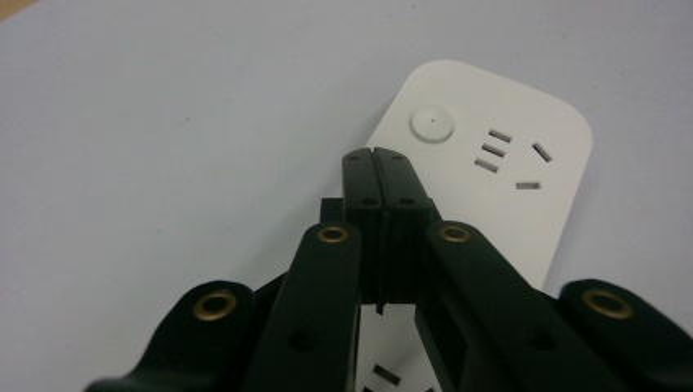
Question: Tell me how far into the scene the surface at <574, 84> sits, measured from the camera.
Answer: about 170 mm

Question: Next: the surface at <648, 35> or the round switch button at pixel <430, 124>, which is closer to the camera?
Answer: the round switch button at pixel <430, 124>

Question: Which one is closer to the lens, the surface at <605, 201> or the surface at <221, 106>, in this image?
Answer: the surface at <605, 201>

Question: Guess how far the surface at <497, 234> is from the lens.
Answer: about 112 mm

Question: Not the pixel distance, the real one: how far is the surface at <481, 240> from the round switch button at pixel <430, 124>?
Answer: about 63 mm

Question: Is the surface at <481, 240> farther from the camera than the surface at <211, 105>, or is it the other way around?
Answer: the surface at <211, 105>

Question: The surface at <221, 106> to the surface at <648, 35>, how far?
Answer: about 218 mm

